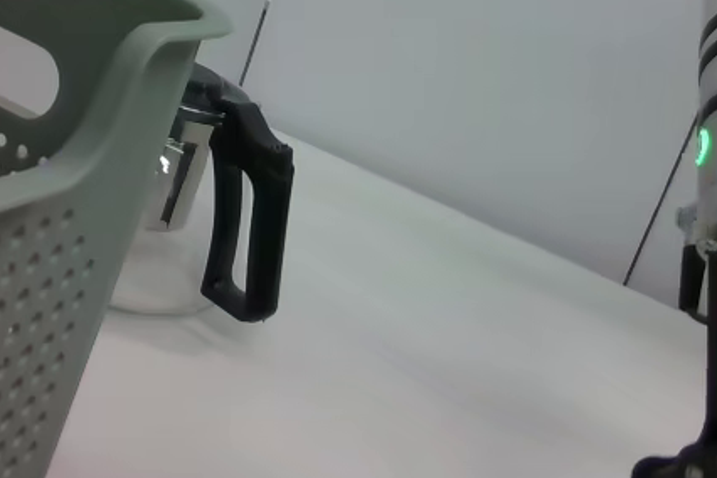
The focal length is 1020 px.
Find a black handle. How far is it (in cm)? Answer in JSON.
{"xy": [244, 145], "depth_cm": 49.9}
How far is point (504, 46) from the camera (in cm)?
88.2
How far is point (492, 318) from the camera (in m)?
0.679
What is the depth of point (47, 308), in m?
0.278
